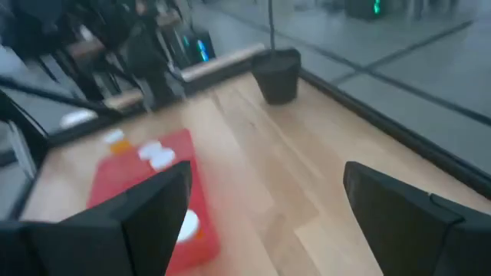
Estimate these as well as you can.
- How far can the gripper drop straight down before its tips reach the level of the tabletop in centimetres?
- 25.1 cm.
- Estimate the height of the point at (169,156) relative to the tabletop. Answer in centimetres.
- 6.9 cm.
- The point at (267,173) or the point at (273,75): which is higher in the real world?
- The point at (273,75).
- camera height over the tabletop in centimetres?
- 33.5 cm.
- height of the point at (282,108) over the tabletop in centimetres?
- 0.0 cm.
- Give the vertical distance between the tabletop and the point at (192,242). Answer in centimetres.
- 6.4 cm.
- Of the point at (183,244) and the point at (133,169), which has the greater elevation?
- The point at (183,244).
